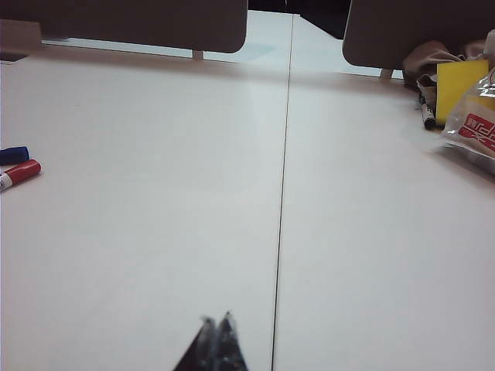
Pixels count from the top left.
1. Would taping a card over the left half of the image leave the red marker near x=28, y=169 mostly uncovered?
no
2. Is less or more of the red marker near x=28, y=169 found on the photo's right half than on its left half?
less
